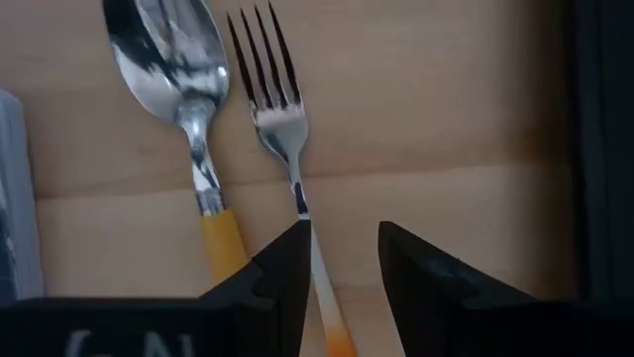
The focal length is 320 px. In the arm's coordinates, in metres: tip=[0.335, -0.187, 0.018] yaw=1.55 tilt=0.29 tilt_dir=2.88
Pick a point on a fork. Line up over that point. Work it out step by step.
Fork: pixel (282, 134)
Spot straight below the gripper: (338, 221)
Offset right in the picture ~ -0.023 m
Offset up in the picture ~ 0.037 m
Picture right, in the arm's axes = (cos(yaw), sin(yaw)) = (cos(1.55), sin(1.55)) = (0.021, 1.000)
Picture up, in the arm's axes = (-sin(yaw), cos(yaw)) = (-1.000, 0.021)
Move = offset right * picture right + offset up * picture up = -0.023 * (0.021, 1.000) + 0.037 * (-1.000, 0.021) = (-0.037, -0.022) m
Target = tip + move = (0.335, -0.187) + (-0.037, -0.022) = (0.298, -0.209) m
Distance to move = sqrt((-0.037)**2 + (-0.022)**2) = 0.043 m
Lined up before moving (within 0.02 m)? 0.043 >= 0.02, so no
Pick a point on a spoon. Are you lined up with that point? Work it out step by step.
Spoon: pixel (179, 74)
Spot straight below the gripper: (338, 221)
Offset right in the picture ~ -0.062 m
Offset up in the picture ~ 0.059 m
Picture right, in the arm's axes = (cos(yaw), sin(yaw)) = (cos(1.55), sin(1.55)) = (0.021, 1.000)
Picture up, in the arm's axes = (-sin(yaw), cos(yaw)) = (-1.000, 0.021)
Move = offset right * picture right + offset up * picture up = -0.062 * (0.021, 1.000) + 0.059 * (-1.000, 0.021) = (-0.060, -0.061) m
Target = tip + move = (0.335, -0.187) + (-0.060, -0.061) = (0.275, -0.248) m
Distance to move = sqrt((-0.060)**2 + (-0.061)**2) = 0.086 m
Lined up (within 0.02 m)? 0.086 >= 0.02, so no
